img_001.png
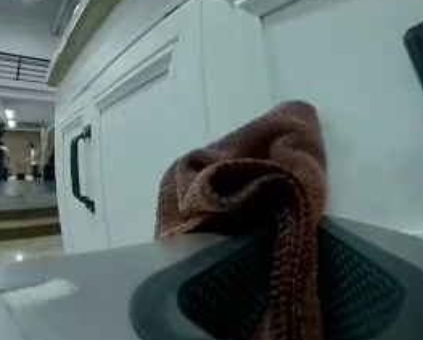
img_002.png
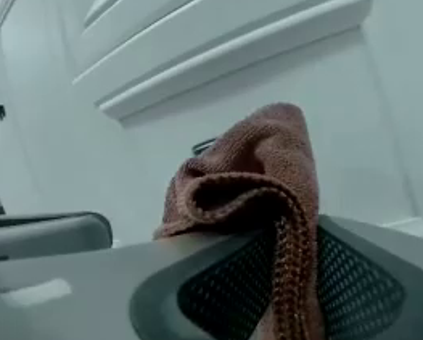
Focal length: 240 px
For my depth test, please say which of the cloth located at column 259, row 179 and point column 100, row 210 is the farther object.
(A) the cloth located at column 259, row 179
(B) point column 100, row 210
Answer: (B) point column 100, row 210
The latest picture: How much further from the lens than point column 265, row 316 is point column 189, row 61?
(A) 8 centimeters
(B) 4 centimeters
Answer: (B) 4 centimeters
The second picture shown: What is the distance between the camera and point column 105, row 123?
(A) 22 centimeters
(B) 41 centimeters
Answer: (A) 22 centimeters
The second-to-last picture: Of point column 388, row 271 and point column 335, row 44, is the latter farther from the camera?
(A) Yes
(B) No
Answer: (A) Yes
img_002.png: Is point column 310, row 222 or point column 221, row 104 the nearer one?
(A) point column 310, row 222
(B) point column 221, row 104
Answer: (A) point column 310, row 222
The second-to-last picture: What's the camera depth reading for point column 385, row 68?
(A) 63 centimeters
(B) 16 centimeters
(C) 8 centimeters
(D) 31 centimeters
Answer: (C) 8 centimeters
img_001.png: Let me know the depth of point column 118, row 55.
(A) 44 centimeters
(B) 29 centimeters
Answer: (B) 29 centimeters
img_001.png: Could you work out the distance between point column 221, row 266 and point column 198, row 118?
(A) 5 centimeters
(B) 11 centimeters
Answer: (B) 11 centimeters
